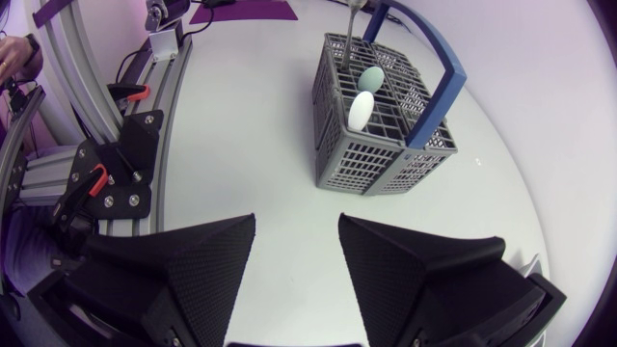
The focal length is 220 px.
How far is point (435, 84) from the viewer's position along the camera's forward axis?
53.9cm

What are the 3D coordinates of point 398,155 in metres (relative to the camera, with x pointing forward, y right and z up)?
(0.211, 0.102, 0.007)

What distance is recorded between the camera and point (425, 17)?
0.70 meters

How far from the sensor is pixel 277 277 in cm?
22.1

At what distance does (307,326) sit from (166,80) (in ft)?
1.37

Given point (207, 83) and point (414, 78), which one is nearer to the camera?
point (414, 78)

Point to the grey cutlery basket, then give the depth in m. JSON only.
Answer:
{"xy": [387, 125], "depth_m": 0.215}

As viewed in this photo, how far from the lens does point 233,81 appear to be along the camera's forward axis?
1.261 feet

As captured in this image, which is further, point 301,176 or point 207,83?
point 207,83

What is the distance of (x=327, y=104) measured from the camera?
278 millimetres

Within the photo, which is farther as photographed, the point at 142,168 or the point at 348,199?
the point at 348,199

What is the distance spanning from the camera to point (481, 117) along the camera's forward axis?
0.52 metres

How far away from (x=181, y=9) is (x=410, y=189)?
1.702ft

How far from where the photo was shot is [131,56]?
36.1 cm

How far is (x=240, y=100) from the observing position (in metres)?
0.36

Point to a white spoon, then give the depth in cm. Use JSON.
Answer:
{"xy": [362, 109], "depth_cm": 17.9}

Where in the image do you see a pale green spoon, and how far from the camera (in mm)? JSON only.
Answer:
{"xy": [369, 79], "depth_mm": 216}

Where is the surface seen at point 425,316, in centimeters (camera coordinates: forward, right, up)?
(4.0, 3.3, -4.0)

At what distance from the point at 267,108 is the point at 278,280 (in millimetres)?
264

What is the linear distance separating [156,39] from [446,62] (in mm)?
461
